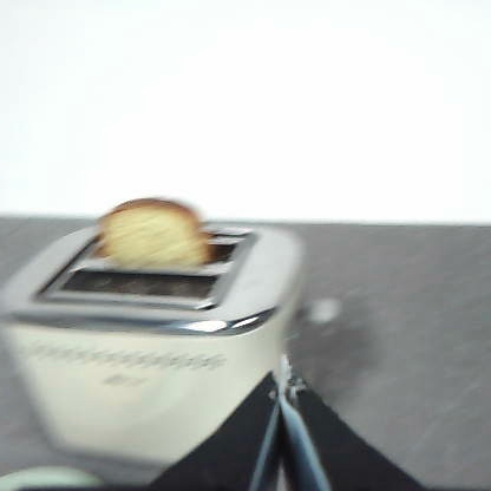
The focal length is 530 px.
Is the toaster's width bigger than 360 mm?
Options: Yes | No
No
